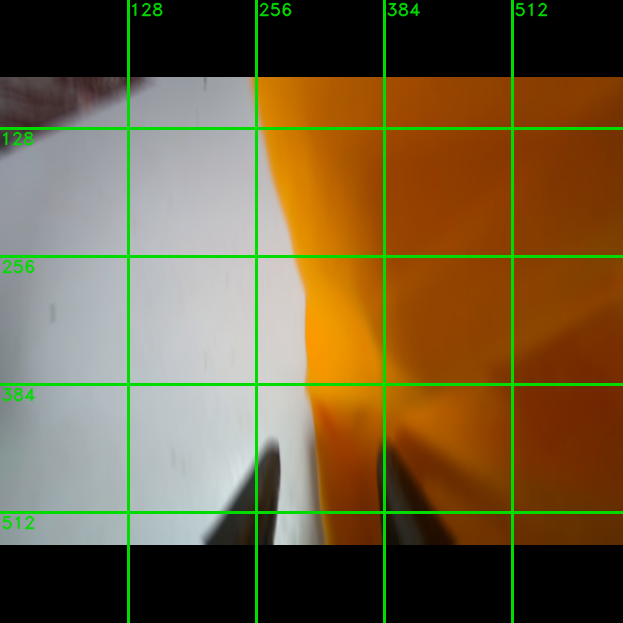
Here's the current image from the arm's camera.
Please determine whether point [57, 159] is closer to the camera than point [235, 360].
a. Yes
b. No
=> b. No
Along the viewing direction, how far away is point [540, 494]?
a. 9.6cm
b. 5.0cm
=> a. 9.6cm
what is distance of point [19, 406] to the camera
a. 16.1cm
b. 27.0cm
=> a. 16.1cm
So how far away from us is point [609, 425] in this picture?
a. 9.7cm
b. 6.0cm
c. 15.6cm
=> a. 9.7cm
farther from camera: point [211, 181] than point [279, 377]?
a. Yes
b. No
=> a. Yes
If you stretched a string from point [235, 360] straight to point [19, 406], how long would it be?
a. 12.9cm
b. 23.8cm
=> a. 12.9cm
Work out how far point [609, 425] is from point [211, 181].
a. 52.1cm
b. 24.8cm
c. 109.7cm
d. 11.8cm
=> b. 24.8cm
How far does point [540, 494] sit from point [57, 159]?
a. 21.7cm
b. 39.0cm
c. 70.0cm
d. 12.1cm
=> b. 39.0cm
